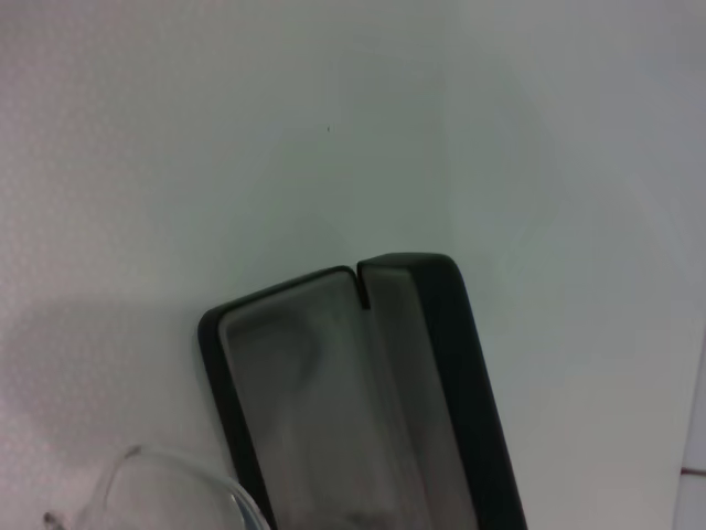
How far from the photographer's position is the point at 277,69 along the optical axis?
25.9cm

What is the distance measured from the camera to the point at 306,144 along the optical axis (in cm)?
26.5

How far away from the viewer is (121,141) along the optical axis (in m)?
0.221

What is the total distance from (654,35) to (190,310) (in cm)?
39.5

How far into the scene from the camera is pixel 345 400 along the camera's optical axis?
0.861 ft

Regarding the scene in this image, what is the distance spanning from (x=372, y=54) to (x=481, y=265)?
11.3 cm

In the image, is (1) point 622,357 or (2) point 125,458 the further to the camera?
(1) point 622,357

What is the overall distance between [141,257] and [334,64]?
0.115 meters

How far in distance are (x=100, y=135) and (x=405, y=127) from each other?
0.135m

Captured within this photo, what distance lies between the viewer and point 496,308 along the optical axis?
0.333 metres

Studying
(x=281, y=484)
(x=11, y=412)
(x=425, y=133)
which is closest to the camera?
(x=11, y=412)

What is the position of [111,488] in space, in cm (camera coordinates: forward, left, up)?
(21.4, 7.9, -7.0)

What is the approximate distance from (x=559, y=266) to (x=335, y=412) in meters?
0.175

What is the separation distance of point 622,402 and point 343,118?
254mm

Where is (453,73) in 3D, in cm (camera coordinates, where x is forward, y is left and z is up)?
(32.5, -4.5, 9.4)

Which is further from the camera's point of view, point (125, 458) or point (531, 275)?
point (531, 275)

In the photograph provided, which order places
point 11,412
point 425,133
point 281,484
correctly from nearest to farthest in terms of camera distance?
1. point 11,412
2. point 281,484
3. point 425,133

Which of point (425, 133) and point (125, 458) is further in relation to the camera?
point (425, 133)

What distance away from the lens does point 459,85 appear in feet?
1.072

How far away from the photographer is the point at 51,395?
204mm

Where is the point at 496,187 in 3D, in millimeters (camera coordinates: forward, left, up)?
(341, -69, 41)

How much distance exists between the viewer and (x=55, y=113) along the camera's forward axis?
0.211 m

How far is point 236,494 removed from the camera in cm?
23.9
